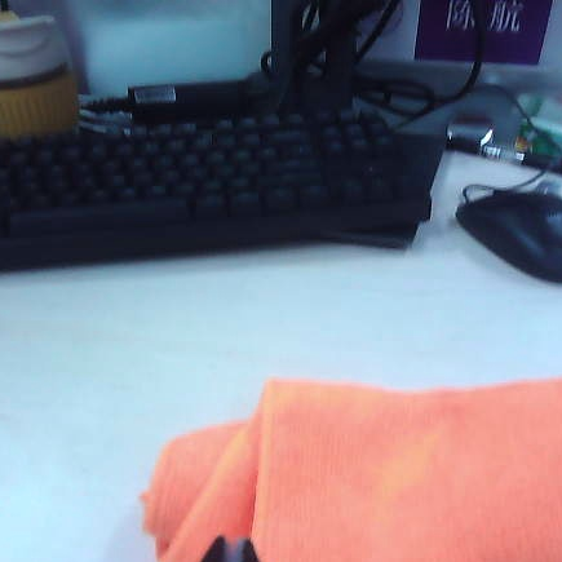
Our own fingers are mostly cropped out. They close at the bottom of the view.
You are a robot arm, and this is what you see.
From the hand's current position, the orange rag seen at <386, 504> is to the right.
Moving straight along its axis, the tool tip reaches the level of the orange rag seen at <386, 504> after 3.3 inches.
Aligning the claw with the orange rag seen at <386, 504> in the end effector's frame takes 1.7 inches right and 3.2 inches down.
